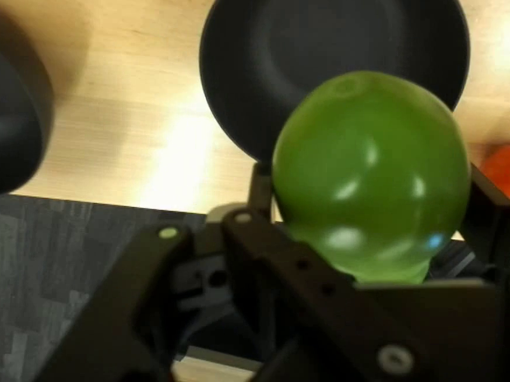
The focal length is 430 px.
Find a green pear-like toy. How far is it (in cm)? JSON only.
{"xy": [371, 161], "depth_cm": 12.2}
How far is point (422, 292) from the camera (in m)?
0.093
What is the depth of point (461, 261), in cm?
154.5
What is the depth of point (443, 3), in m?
0.264
